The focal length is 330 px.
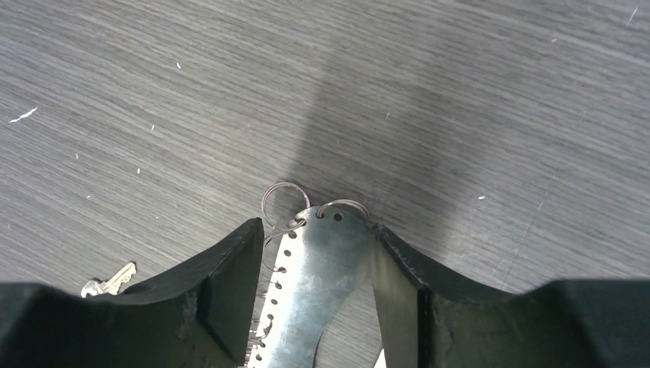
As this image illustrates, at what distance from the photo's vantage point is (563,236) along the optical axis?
0.14 m

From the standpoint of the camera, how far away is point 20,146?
7.89 inches

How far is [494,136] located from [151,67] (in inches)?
6.46

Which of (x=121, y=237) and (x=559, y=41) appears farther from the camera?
(x=121, y=237)

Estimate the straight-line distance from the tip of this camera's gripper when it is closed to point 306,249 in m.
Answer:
0.02

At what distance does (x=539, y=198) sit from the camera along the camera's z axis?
136 millimetres

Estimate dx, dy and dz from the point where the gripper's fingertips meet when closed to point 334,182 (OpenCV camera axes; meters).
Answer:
(0.009, -0.021, 0.007)

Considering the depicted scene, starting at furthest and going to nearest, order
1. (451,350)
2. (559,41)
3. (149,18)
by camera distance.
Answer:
(149,18) → (559,41) → (451,350)

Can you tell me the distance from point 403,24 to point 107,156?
0.17m

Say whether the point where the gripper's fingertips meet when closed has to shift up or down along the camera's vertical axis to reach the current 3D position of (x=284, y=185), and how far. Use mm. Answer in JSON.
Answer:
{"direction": "up", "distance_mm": 19}

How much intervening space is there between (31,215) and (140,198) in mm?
89

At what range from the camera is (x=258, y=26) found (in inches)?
5.80

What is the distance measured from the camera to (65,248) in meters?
0.21

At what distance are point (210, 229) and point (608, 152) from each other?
182mm

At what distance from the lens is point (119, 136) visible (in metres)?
0.18

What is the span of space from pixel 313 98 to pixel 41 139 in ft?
0.56

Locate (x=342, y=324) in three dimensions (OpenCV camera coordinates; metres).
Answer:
(0.011, 0.071, 0.173)

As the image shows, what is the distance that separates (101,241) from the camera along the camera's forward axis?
0.20 metres

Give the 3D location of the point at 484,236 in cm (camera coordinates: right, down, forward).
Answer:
(7.2, 2.1, 14.5)

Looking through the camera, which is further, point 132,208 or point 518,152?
point 132,208

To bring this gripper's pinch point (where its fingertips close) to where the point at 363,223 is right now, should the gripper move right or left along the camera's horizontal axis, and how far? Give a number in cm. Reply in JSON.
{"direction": "right", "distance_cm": 2.3}

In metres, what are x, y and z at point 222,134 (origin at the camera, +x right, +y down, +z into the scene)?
(-0.049, -0.027, 0.165)

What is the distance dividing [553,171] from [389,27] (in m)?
0.09

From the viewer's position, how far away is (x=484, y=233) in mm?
144

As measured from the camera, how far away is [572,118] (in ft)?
0.41

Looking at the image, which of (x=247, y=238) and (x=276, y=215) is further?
(x=276, y=215)

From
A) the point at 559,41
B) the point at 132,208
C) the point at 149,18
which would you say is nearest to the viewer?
the point at 559,41
